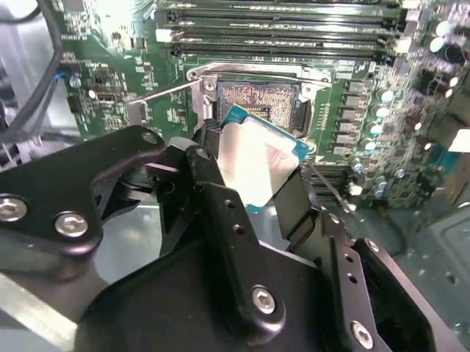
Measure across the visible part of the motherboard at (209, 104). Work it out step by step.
Real span ≈ 28.8 cm
Opposite edges: (69, 104), (465, 104)
Apparent span = 465 − 69 = 396 px
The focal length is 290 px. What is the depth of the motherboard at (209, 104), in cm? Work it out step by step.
Depth = focal length × real span ÷ apparent span = 290 × 28.8 ÷ 396 = 21.1 cm
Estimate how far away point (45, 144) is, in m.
0.26
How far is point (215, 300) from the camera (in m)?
0.06
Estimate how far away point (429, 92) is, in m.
0.20
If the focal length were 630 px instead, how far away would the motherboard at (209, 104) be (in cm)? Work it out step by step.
Depth = focal length × real span ÷ apparent span = 630 × 28.8 ÷ 396 = 45.8 cm
